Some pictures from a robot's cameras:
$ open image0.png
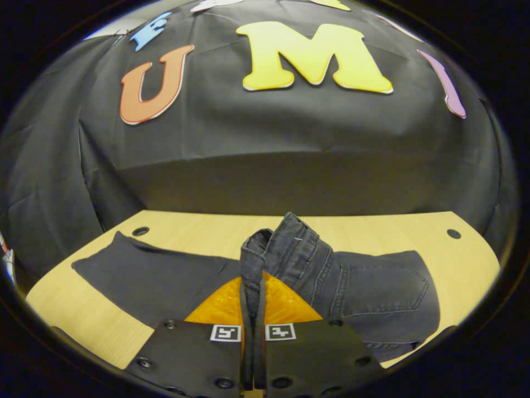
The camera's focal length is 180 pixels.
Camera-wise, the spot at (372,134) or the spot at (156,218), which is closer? the spot at (372,134)
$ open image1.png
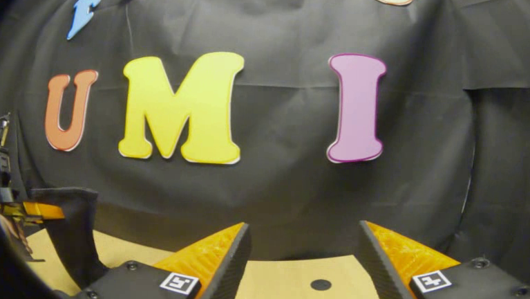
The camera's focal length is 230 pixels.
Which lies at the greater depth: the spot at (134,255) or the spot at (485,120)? the spot at (134,255)
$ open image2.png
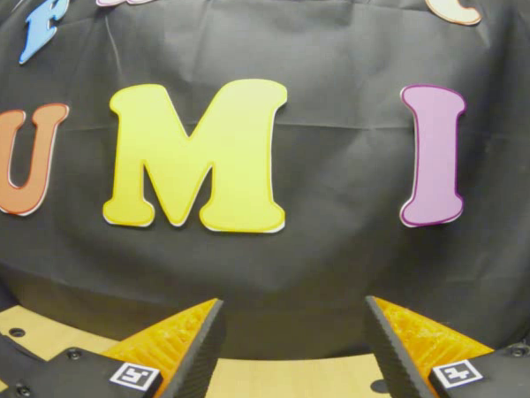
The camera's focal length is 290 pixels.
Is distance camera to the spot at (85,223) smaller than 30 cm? no
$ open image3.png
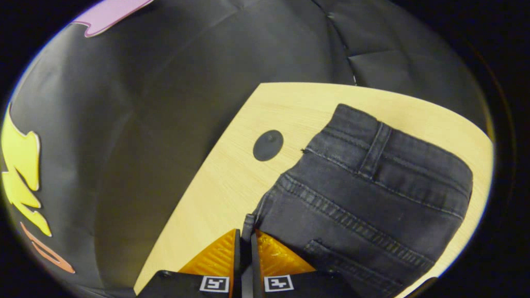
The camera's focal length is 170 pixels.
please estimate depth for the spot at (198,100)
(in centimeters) 34.4 cm
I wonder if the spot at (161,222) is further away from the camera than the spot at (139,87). yes
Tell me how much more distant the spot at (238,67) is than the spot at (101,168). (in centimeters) 17.3 cm
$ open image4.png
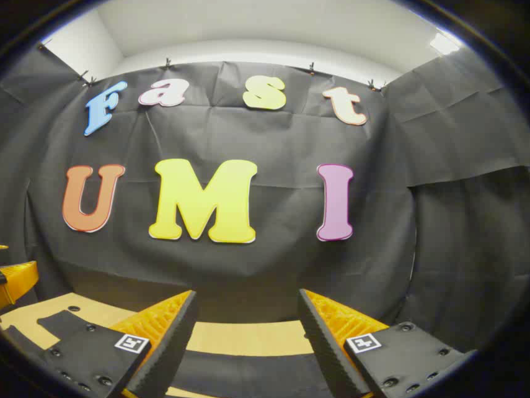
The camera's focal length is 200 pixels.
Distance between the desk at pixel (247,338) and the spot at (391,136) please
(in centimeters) 111.9 cm
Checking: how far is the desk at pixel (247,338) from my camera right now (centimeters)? 52.3 cm
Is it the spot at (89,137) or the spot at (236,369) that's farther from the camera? the spot at (89,137)
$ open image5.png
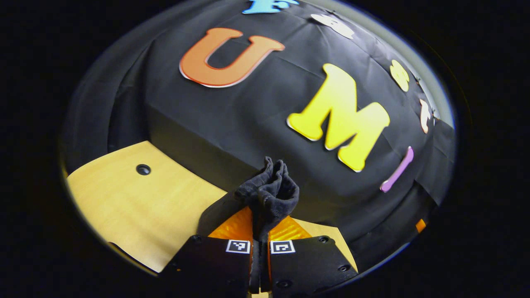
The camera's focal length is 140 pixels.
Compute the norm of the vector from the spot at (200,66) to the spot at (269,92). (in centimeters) 24.0 cm
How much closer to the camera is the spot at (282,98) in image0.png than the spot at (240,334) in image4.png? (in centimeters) 15.4 cm
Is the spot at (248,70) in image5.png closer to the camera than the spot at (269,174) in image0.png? yes
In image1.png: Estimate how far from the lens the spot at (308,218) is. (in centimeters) 58.3 cm
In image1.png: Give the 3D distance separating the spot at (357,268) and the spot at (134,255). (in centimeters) 71.7 cm
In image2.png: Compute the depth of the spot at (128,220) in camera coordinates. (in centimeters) 51.0 cm
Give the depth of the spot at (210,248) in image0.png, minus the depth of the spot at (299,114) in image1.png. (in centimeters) -10.7 cm
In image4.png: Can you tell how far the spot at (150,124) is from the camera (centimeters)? 64.7 cm
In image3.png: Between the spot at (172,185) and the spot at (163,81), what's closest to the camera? the spot at (163,81)
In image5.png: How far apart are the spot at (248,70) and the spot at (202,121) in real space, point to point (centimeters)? 20.7 cm
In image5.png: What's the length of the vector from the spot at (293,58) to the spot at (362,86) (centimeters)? 26.1 cm
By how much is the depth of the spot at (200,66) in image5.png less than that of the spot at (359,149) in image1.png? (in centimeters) 25.5 cm
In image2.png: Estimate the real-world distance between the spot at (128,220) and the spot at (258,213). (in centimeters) 24.9 cm
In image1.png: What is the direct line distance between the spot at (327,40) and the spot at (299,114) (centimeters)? 24.6 cm
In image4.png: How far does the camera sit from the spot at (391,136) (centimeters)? 80.4 cm
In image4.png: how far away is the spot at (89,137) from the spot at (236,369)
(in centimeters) 107.6 cm
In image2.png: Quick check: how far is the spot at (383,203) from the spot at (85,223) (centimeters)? 58.5 cm
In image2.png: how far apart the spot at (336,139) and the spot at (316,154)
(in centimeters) 4.6 cm
